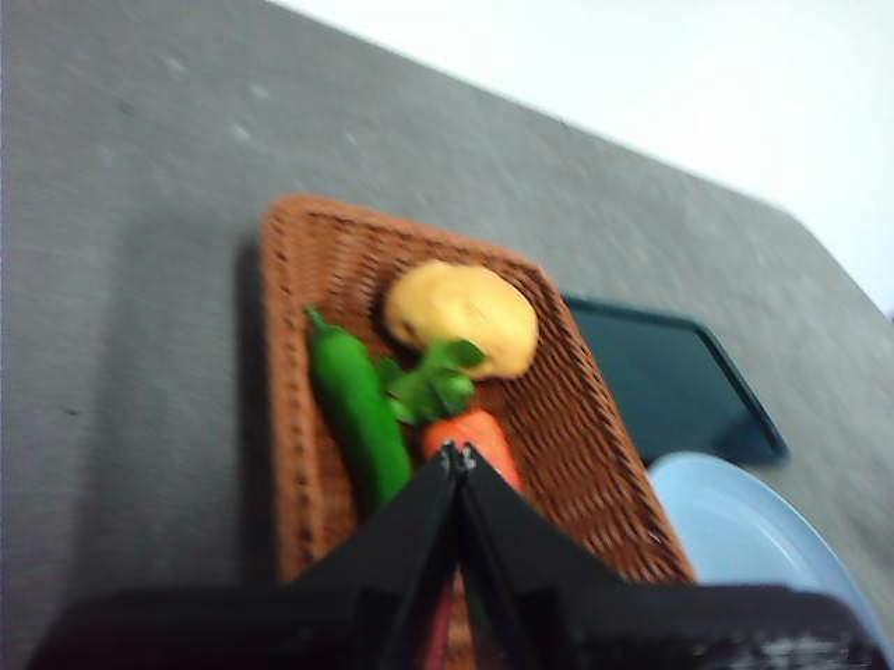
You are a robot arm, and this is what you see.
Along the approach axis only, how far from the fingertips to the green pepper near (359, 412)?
Something like 15.0 centimeters.
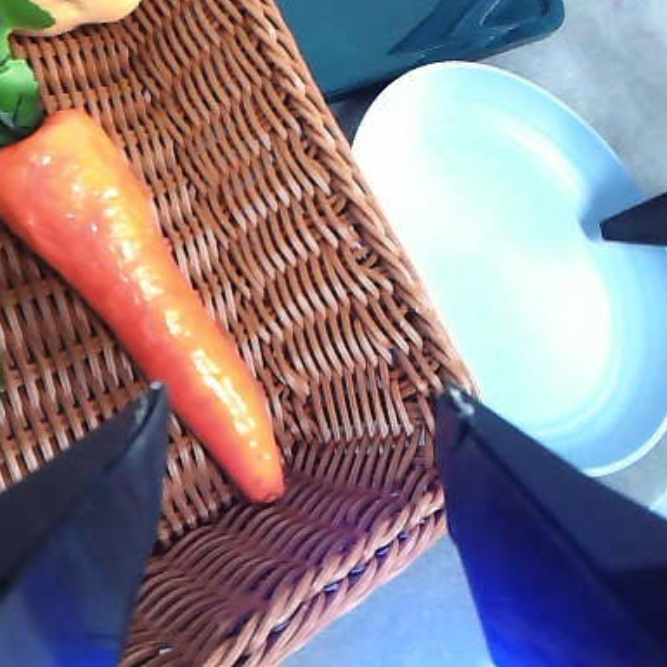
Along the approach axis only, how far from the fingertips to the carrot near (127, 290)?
Something like 10.9 centimeters.
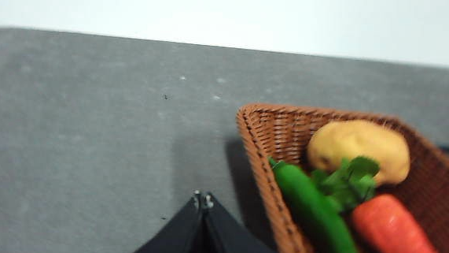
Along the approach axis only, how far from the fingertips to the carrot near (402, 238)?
Something like 10.6 centimeters.
